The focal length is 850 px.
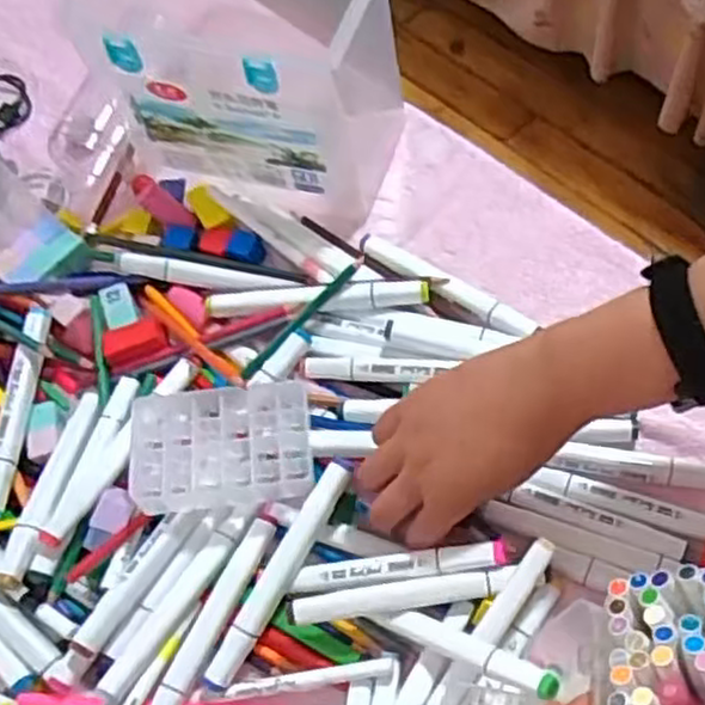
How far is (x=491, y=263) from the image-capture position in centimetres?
63.1

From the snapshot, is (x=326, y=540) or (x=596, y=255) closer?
(x=326, y=540)

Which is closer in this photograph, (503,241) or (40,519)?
(40,519)

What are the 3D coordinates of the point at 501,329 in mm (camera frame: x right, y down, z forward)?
(103, -15, 586)

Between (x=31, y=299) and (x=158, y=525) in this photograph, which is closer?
(x=158, y=525)

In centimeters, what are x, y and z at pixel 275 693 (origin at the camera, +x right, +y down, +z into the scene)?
(-4.6, 19.9, 48.6)

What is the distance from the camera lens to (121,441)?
565 millimetres

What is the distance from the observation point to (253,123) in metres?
0.616

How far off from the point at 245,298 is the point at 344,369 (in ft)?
0.296

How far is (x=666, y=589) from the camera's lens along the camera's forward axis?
1.187 ft

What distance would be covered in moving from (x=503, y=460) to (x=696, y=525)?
13.7 cm

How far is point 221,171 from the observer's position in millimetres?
675

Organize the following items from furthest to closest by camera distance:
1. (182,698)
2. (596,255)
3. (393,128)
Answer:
(393,128)
(596,255)
(182,698)

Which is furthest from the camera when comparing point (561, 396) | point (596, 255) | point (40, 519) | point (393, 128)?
point (393, 128)

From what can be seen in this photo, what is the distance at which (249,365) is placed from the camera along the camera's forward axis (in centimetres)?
60.8

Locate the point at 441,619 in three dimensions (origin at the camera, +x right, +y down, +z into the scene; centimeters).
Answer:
(5.1, 15.5, 47.6)

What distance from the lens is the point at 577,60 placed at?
1.271 meters

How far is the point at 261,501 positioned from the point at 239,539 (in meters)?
0.030

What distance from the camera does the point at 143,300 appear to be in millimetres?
661

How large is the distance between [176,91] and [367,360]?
8.55 inches

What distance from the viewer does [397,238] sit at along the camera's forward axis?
650mm

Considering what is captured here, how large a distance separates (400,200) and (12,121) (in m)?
0.345

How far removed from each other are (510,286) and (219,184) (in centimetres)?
23.5
